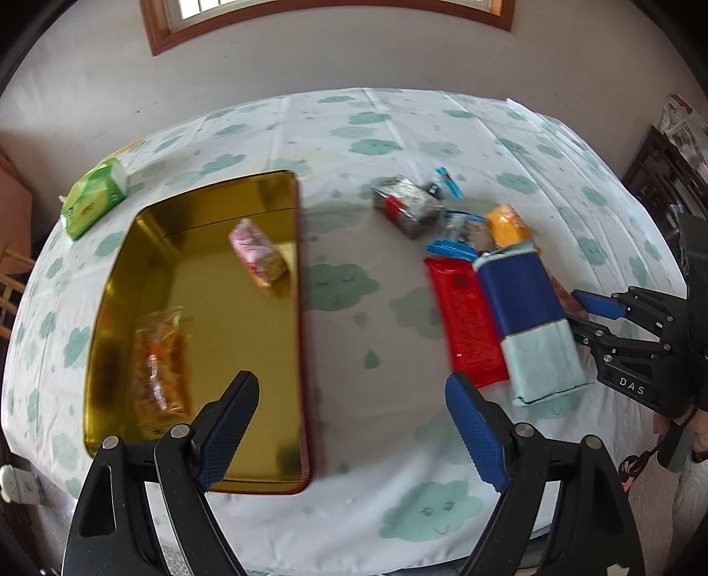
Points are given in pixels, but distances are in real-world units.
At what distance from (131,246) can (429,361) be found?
28.5cm

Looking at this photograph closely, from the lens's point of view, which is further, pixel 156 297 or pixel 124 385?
pixel 156 297

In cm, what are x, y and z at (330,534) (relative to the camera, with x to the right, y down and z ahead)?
(-1.4, 14.9, 12.7)

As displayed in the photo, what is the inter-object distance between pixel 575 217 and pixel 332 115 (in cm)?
39.6

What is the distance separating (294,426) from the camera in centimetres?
16.5

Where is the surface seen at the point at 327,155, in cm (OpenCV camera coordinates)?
(-3.1, -18.1, 30.5)

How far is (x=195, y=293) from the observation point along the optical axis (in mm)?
216

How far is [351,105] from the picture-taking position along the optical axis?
393 millimetres

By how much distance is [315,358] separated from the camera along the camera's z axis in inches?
7.35

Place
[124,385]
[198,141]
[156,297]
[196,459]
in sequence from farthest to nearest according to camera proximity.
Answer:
1. [198,141]
2. [156,297]
3. [124,385]
4. [196,459]

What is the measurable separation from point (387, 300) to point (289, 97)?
49.5 centimetres

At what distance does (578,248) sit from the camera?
0.768ft

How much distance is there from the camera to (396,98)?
1.360 ft

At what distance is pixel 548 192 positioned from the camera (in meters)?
0.28

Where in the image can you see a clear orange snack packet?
(162, 359)

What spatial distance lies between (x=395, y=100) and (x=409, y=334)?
0.46 meters

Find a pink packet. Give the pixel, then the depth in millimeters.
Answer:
(257, 250), 191 millimeters

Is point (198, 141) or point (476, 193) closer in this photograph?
point (476, 193)

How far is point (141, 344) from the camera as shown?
16.6 cm

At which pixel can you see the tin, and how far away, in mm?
(297, 310), 146 mm
